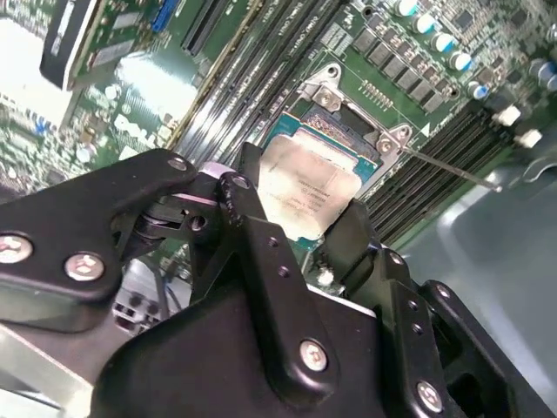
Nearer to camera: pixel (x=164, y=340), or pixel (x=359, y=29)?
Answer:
pixel (x=164, y=340)
